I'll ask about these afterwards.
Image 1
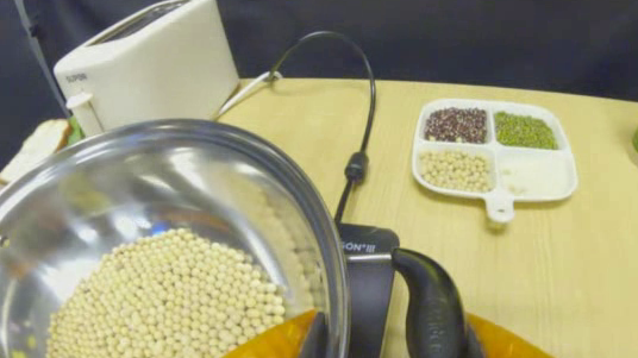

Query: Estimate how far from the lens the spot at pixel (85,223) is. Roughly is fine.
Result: 26cm.
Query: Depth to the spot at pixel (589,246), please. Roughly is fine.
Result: 25cm.
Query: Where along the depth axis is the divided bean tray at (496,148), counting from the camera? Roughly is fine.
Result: 34cm.
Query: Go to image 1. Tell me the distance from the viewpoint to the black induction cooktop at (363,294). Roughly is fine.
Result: 21cm.
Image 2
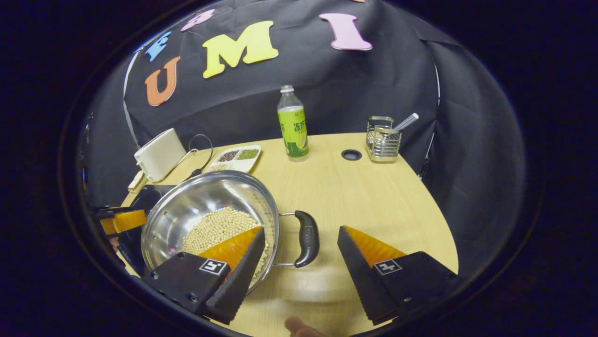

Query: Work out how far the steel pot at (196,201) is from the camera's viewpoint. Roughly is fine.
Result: 26cm.
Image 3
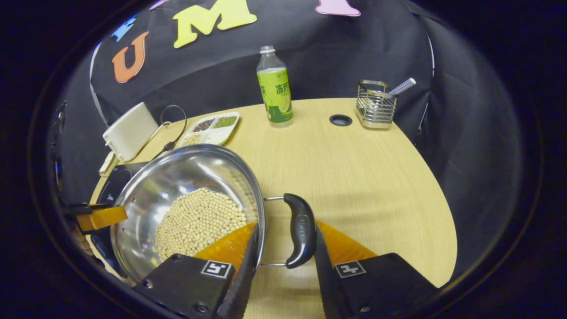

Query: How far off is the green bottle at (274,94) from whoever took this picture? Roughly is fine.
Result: 30cm.
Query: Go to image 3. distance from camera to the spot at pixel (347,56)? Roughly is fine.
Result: 43cm.
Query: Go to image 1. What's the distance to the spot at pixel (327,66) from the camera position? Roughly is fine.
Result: 63cm.
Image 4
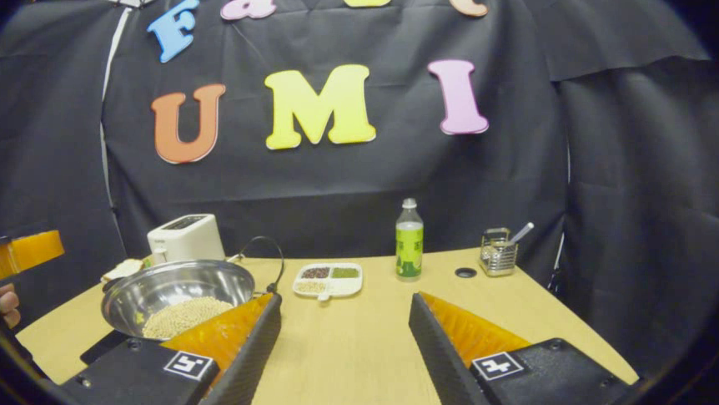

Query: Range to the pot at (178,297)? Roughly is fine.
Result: 41cm.
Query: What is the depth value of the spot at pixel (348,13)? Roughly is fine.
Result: 77cm.
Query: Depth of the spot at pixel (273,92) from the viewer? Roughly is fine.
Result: 81cm.
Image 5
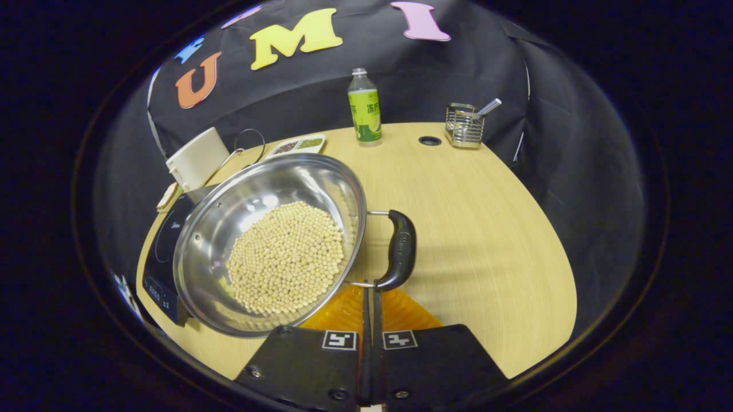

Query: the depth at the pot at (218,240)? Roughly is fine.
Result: 22cm.
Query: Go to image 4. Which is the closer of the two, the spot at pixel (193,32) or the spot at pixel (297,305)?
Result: The spot at pixel (297,305).
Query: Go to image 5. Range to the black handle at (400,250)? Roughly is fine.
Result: 13cm.
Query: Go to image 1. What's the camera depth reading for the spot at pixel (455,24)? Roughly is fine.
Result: 52cm.
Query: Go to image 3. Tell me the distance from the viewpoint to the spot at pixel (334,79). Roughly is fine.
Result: 52cm.
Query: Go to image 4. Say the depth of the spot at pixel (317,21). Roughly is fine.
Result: 77cm.
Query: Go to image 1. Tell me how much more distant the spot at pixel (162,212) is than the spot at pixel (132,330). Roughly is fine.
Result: 6cm.
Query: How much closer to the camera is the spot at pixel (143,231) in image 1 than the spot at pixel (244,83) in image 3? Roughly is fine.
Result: 27cm.
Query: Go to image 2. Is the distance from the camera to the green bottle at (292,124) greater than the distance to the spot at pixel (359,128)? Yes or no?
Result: No.
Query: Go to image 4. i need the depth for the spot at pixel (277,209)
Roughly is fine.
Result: 86cm.
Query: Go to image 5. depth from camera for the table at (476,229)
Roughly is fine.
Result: 21cm.
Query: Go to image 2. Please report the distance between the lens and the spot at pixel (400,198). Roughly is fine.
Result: 24cm.
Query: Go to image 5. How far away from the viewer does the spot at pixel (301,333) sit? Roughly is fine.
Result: 6cm.
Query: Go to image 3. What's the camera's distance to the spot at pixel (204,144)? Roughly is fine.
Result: 24cm.
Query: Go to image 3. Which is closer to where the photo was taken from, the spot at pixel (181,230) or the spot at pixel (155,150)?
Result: The spot at pixel (181,230).
